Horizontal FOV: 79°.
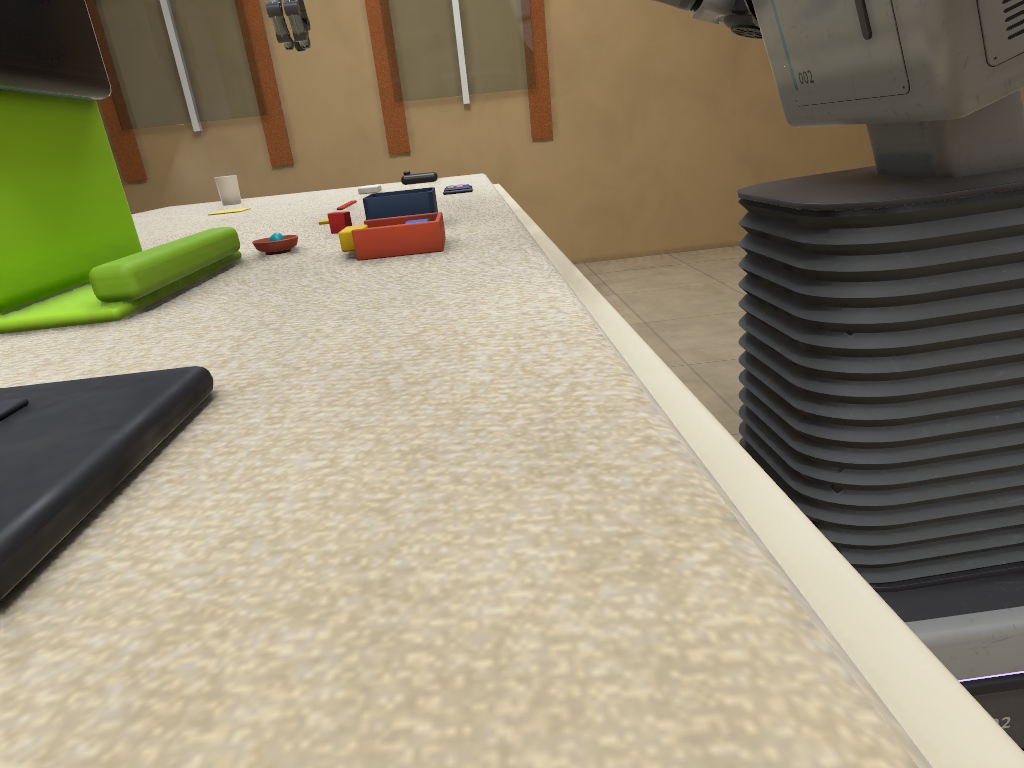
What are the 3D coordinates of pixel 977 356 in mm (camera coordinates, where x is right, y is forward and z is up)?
(537, 720, 32)

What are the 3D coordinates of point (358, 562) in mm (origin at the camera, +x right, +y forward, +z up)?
(-46, 185, -53)

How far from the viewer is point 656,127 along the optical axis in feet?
13.60

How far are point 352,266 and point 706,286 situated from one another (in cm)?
308.7

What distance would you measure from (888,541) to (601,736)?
0.84 meters

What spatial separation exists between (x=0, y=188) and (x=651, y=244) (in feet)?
13.79

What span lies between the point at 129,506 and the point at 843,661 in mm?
234

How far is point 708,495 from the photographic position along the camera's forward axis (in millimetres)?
203

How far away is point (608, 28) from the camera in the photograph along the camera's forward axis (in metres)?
3.92

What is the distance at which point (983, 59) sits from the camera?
58.8 cm

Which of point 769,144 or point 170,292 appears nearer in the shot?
point 170,292

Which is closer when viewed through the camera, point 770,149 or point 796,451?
point 796,451

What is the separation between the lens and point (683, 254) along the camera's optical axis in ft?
14.34

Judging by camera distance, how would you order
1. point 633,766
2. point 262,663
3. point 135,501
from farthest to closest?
point 135,501 > point 262,663 > point 633,766

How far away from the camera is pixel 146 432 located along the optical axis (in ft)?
0.86

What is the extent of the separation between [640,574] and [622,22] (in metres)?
4.45

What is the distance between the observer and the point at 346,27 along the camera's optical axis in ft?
12.50

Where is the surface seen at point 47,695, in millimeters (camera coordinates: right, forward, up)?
(-110, 149, -74)

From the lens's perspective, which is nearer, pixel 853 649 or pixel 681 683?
pixel 681 683

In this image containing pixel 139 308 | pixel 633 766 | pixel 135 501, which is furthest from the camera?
pixel 139 308

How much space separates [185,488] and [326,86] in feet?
14.01

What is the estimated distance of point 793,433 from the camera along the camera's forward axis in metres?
0.84

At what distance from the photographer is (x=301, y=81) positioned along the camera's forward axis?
3.90 metres
